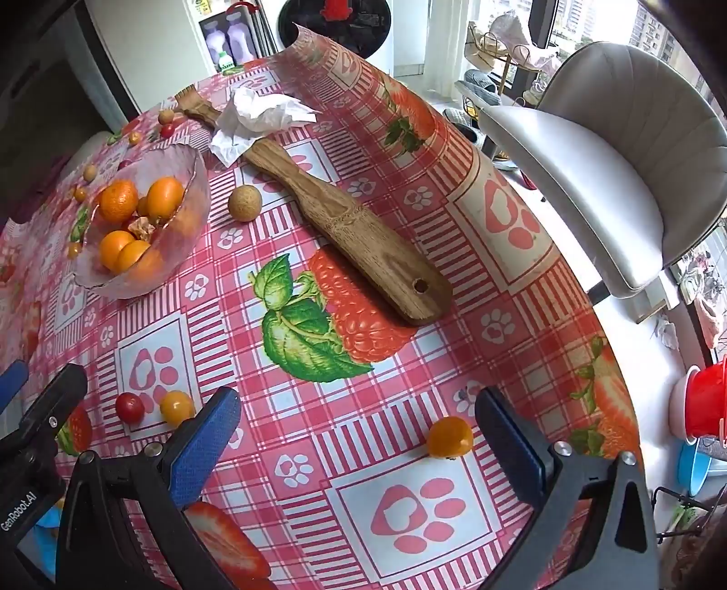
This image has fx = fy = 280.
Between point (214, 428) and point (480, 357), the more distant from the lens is point (480, 357).
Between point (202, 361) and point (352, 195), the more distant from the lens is point (352, 195).
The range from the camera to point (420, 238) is 14.8 cm.
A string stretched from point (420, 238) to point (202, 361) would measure 13.6 cm.
